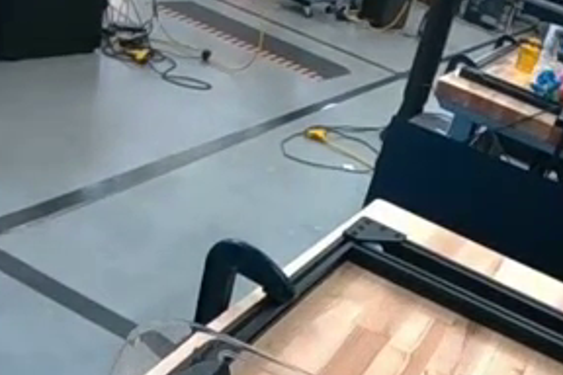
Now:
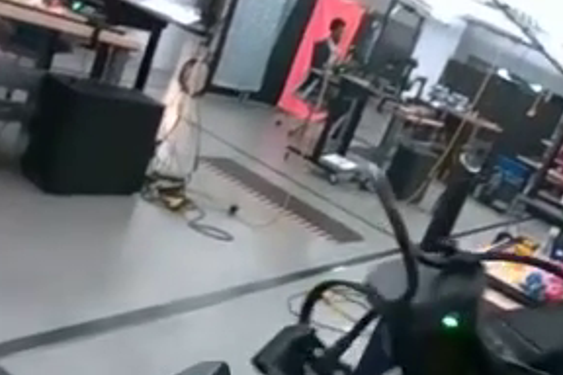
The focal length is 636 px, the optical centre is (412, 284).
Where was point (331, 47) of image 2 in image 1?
out of view
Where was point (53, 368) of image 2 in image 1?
[51, 241]
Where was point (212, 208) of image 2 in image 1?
[182, 56]
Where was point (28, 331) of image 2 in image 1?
[14, 207]
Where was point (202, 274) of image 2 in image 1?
[185, 128]
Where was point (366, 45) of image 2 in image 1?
out of view
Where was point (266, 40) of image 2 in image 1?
out of view
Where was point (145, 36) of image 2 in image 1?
out of view
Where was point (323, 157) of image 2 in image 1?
out of view
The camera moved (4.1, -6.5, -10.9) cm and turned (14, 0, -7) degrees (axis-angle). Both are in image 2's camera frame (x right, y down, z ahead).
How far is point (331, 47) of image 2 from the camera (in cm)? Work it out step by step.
Same point in image 1: out of view, so can't triangulate
Depth by eye ≈ 564.7 cm
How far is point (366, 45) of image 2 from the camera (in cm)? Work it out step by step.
Same point in image 1: out of view, so can't triangulate
Depth by eye ≈ 553.4 cm
